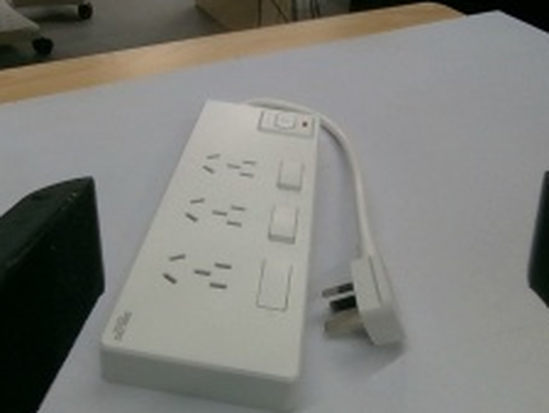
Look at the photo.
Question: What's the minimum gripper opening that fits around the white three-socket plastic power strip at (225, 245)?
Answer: about 8.4 centimetres

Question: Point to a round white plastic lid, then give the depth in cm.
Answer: I don't see a round white plastic lid.

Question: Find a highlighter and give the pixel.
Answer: I don't see any highlighter in this image.

